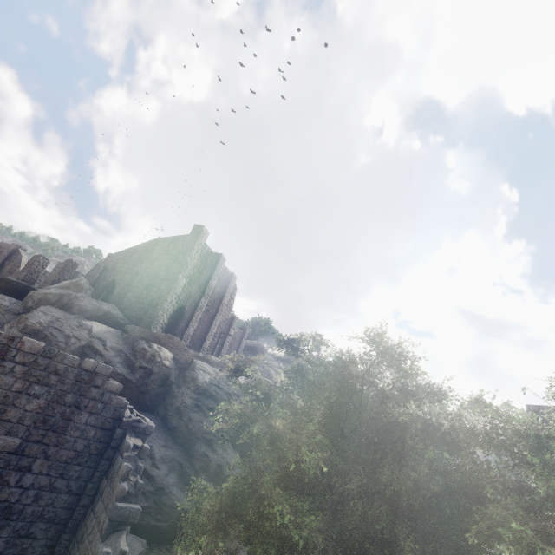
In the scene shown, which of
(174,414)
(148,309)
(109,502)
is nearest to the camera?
(109,502)

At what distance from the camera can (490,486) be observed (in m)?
6.50

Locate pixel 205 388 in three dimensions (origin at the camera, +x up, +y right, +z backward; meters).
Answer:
(-7.39, -4.84, -18.55)

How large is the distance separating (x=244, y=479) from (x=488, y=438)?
5.37 metres

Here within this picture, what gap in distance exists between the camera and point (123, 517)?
8070mm

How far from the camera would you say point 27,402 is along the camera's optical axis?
31.2 feet

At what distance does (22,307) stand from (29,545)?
51.7ft

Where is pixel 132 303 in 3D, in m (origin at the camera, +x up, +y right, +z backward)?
(-2.46, -13.99, -26.72)

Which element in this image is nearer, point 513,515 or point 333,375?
point 513,515

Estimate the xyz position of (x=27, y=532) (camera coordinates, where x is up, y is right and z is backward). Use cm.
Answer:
(-823, -809, -897)

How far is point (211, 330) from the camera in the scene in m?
34.0

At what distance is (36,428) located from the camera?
9.57 m

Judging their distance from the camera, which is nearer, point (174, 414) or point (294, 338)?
point (294, 338)

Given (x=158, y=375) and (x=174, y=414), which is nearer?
(x=174, y=414)

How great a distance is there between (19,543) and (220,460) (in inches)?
346

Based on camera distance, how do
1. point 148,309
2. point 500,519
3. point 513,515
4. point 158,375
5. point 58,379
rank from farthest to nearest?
point 148,309 > point 158,375 > point 58,379 > point 513,515 > point 500,519

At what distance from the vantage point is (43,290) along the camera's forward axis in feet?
66.4

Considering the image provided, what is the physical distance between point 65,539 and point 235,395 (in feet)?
34.8

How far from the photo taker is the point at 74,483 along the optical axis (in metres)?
9.91

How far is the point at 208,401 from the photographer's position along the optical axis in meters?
18.2

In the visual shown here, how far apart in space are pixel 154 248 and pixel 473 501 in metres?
30.7

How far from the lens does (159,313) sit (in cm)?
2514

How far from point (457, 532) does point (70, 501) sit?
12183mm
